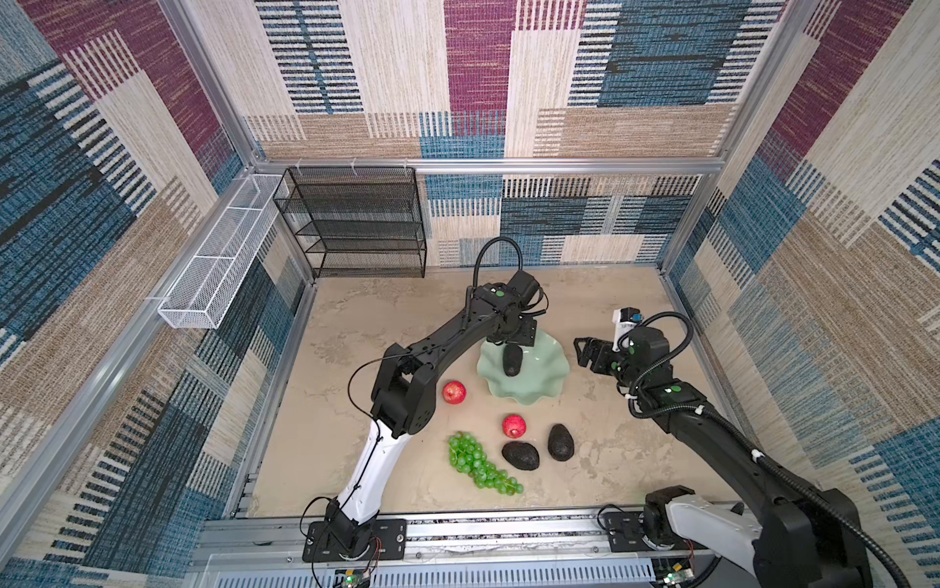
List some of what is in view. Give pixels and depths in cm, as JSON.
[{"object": "red fake apple", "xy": [514, 426], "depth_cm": 84.7}, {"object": "green fake grape bunch", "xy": [467, 456], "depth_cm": 81.2}]
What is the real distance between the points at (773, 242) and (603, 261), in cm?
50.1
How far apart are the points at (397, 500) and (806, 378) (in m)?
0.88
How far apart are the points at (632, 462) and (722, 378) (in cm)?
38.7
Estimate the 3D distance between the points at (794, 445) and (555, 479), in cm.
50.2
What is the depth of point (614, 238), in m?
1.20
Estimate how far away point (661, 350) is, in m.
0.63
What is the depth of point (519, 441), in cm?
85.6
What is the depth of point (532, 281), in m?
0.77
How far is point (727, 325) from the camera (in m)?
0.98
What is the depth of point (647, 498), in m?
0.71
